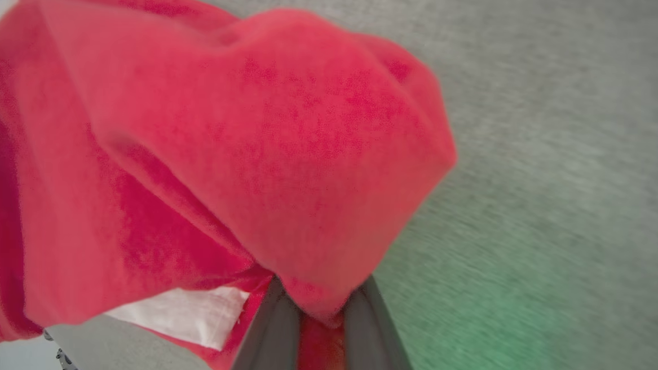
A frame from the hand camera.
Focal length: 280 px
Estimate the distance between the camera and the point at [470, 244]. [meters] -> 0.097 m.
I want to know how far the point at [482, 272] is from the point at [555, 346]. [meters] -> 0.032 m.
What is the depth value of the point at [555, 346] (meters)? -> 0.092 m.
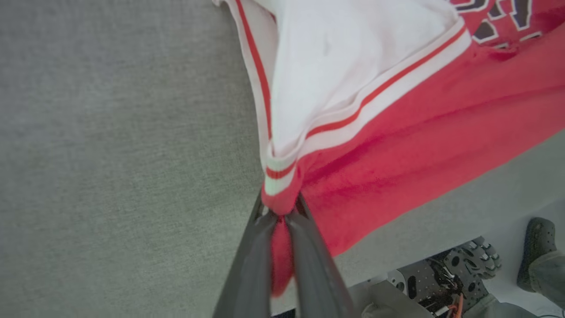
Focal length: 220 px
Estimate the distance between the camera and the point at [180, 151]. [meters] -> 0.127 m.
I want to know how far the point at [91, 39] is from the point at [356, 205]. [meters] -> 0.178 m.
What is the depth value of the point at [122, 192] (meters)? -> 0.125 m.
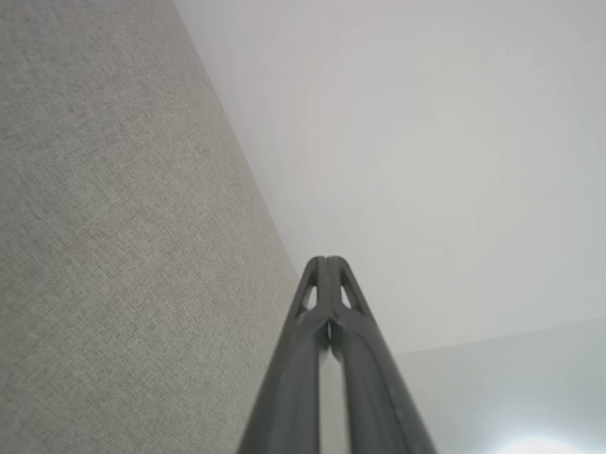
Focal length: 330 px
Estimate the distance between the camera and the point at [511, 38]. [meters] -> 0.435 m.
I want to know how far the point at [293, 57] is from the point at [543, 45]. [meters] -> 0.376 m.
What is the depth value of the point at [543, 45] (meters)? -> 0.430 m.
